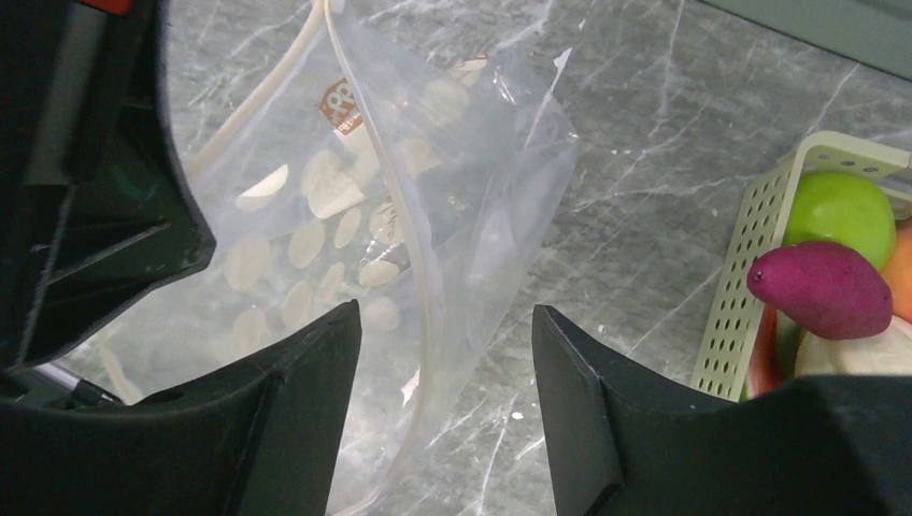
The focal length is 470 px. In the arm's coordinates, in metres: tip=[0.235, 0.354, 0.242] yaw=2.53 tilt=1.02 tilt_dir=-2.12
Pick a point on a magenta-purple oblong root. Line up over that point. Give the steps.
Magenta-purple oblong root: pixel (826, 288)
Spot straight below the gripper: (488, 321)
Error right in the image ≈ 0.186 m
Error up in the image ≈ 0.017 m
Image right, in the arm's axes = (cos(yaw), sin(yaw)) = (cos(2.53), sin(2.53)) = (-0.819, 0.574)
Image up, in the arm's axes = (-sin(yaw), cos(yaw)) = (-0.574, -0.819)
Move = error right * image right + error up * image up = 0.186 * (-0.819, 0.574) + 0.017 * (-0.574, -0.819) = (-0.162, 0.093) m
New position = tip + move = (0.235, 0.354) + (-0.162, 0.093) = (0.073, 0.447) m
Distance to move = sqrt((-0.162)^2 + 0.093^2) = 0.187 m
Lined up before moving (within 0.02 m)? 0.187 >= 0.02, so no
